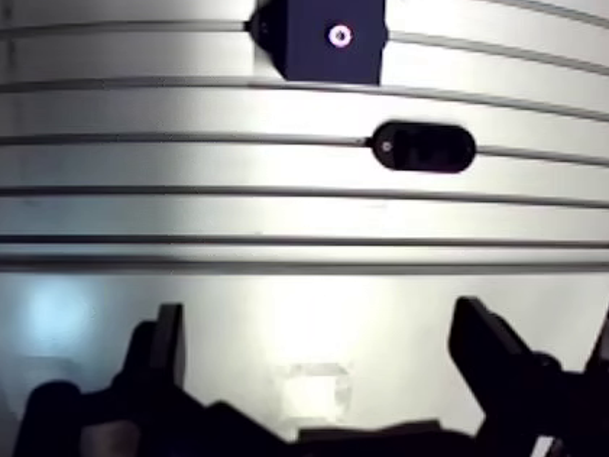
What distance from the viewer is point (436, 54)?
48.3 cm

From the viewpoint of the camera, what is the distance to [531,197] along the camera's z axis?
0.561 metres

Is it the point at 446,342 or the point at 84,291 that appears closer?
the point at 84,291

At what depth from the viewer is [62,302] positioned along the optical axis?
510 millimetres

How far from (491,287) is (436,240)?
3.45 inches

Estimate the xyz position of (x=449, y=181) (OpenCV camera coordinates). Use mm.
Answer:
(144, -47, 538)

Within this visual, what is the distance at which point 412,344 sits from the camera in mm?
602

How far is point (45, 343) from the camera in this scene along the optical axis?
0.524 meters

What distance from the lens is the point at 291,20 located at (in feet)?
1.266

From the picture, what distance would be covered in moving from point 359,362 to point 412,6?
0.372 m

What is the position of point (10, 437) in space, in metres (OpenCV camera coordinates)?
(-0.349, 0.254, 0.568)

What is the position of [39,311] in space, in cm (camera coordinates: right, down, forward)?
(-26.4, 8.3, 50.9)

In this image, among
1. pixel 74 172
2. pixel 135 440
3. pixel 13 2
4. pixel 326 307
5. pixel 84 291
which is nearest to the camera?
pixel 135 440

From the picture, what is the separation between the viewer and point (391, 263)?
56.4 centimetres

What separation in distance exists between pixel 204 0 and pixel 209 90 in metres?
0.079

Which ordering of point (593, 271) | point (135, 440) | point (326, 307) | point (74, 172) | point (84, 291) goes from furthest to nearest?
point (593, 271) > point (326, 307) > point (84, 291) > point (74, 172) > point (135, 440)

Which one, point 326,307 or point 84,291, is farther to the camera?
point 326,307

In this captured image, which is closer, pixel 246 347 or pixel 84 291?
pixel 84 291

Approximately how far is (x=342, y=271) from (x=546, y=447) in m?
0.460

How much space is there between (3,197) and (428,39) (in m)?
0.424

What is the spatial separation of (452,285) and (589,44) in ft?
0.968

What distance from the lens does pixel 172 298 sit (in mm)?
528

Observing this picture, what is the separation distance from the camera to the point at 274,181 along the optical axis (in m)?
0.508
